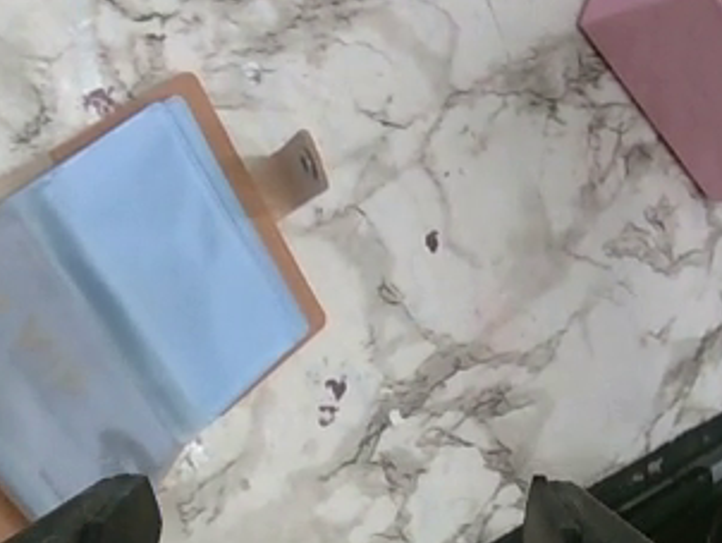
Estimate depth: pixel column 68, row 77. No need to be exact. 30 cm
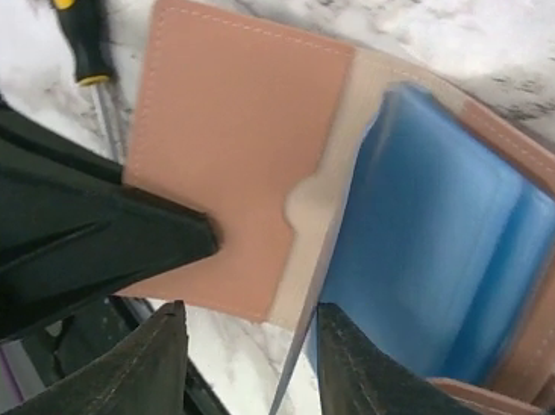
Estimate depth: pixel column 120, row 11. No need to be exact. 28 cm
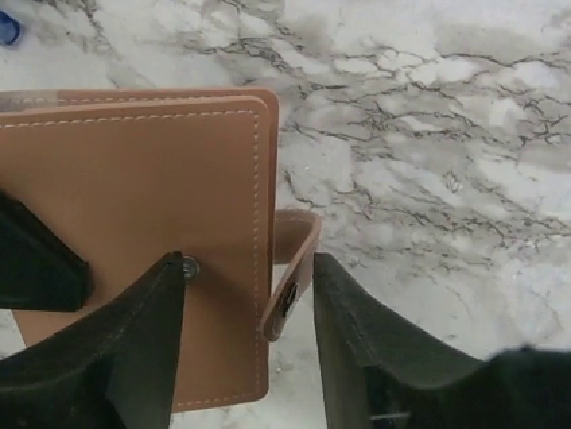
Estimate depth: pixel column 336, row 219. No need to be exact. 30 cm
